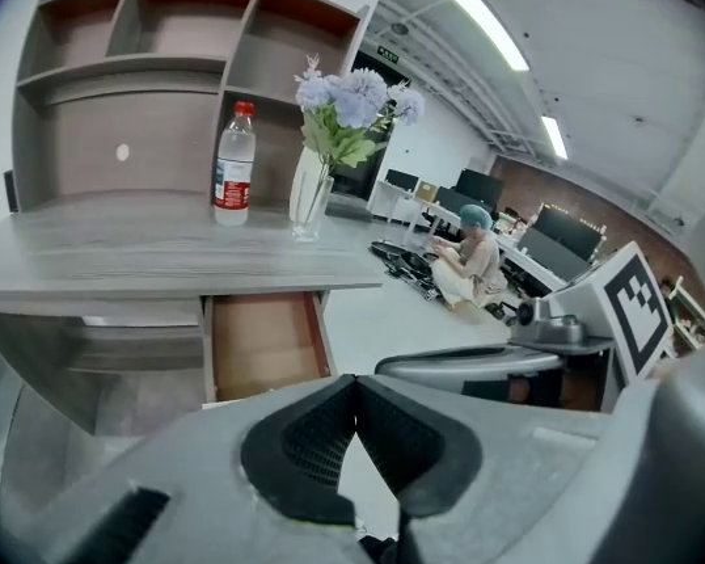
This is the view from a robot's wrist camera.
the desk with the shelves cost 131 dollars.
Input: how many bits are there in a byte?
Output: eight
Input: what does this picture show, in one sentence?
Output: it's a gripper's view of a grey desk in a workspace, with someone sitting on the floor in the background.
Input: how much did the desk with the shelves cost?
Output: 131 dollars
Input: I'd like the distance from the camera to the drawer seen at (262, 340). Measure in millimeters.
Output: 333 millimeters
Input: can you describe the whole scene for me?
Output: a gripper is in front of a grey wooden desk with shelves, where a bottle and a vase of flowers stand above an open drawer. behind it, a person with a teal head covering sits on the floor of a bright office-like room. there are tables with monitors and a brick wall further back.
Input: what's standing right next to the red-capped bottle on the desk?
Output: a vase of flowers
